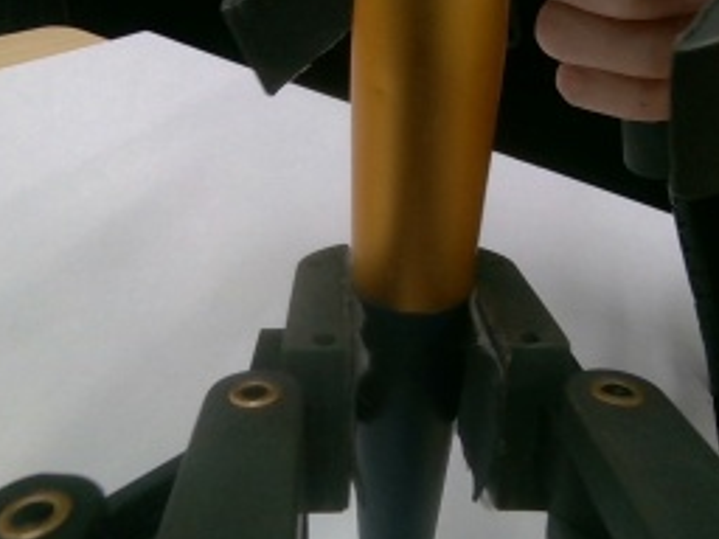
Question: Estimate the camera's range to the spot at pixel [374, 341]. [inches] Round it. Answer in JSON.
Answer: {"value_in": 3}

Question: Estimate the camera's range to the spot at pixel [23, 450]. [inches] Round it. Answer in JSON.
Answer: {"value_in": 8}

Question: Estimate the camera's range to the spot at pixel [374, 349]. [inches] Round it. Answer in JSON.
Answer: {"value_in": 3}

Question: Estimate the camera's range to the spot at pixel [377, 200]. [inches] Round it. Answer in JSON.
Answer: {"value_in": 3}

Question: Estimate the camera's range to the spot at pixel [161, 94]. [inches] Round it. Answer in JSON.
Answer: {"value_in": 18}

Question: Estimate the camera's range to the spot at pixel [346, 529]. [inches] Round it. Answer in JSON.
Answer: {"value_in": 8}

